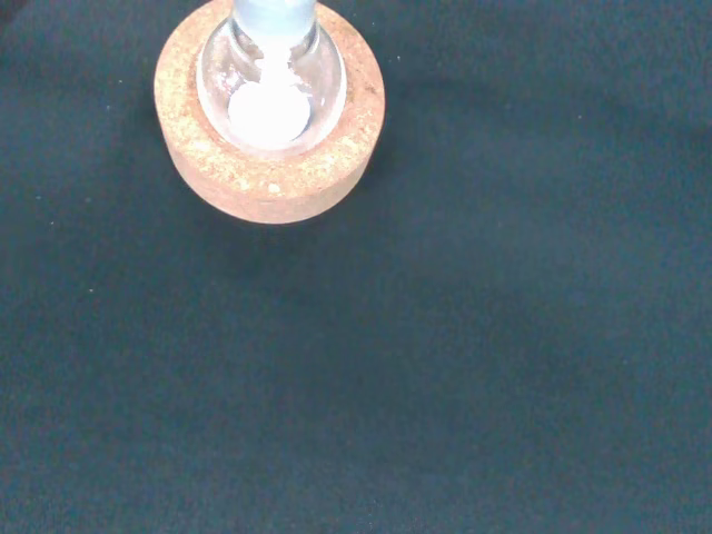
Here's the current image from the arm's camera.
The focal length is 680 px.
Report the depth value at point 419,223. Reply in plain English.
The depth is 260 mm.

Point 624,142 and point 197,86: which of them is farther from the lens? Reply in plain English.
That's point 624,142.

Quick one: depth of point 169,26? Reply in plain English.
That's 264 mm.

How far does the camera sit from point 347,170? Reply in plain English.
The camera is 231 mm from point 347,170.

